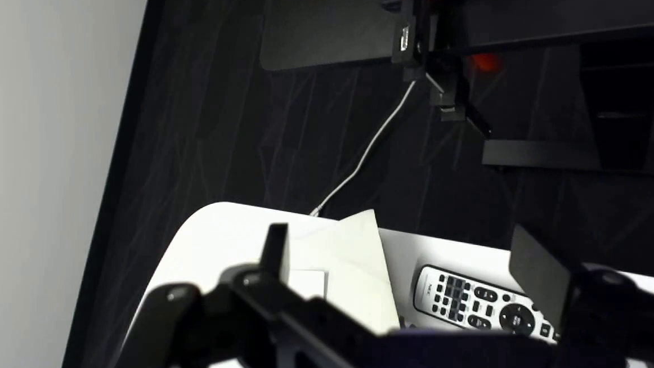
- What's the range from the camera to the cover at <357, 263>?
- It's roughly 46.6 centimetres from the lens.
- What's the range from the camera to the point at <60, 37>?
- It's roughly 208.2 centimetres from the lens.
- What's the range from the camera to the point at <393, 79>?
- It's roughly 142.1 centimetres from the lens.
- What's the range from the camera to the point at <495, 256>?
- It's roughly 40.7 centimetres from the lens.
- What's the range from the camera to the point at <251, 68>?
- It's roughly 187.0 centimetres from the lens.
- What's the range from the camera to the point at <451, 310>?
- It's roughly 41.1 centimetres from the lens.
